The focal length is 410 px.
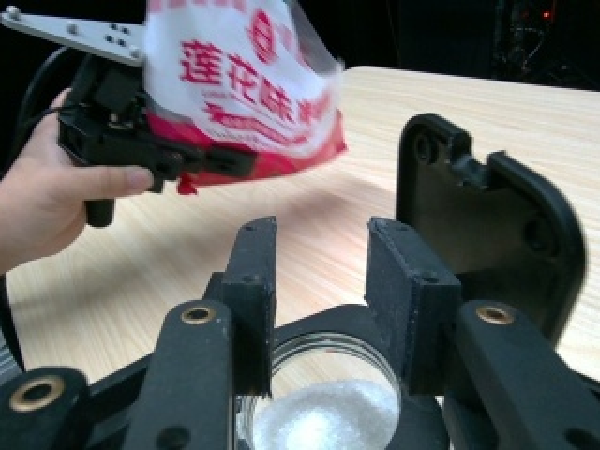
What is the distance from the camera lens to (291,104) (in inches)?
11.06

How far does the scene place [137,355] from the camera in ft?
0.93

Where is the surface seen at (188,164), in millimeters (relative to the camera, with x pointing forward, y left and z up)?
(283, 78, 43)

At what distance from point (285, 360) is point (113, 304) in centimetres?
22.1

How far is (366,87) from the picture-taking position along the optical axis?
2.010 feet

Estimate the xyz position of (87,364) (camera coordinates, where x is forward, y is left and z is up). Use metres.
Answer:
(0.287, 0.153, -0.100)

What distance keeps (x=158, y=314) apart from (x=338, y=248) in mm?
151

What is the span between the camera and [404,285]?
0.08 meters

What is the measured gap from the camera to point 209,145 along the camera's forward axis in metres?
0.28

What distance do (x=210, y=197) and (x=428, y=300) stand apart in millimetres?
388

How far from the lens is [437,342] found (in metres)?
0.08

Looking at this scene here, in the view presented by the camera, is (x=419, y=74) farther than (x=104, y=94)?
Yes

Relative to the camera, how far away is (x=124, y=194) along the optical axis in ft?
0.90

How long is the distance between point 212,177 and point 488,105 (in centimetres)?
35.2

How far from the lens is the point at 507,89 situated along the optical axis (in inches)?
20.03

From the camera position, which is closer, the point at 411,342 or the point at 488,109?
the point at 411,342

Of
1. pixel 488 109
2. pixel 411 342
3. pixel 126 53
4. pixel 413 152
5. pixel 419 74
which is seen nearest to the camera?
pixel 411 342
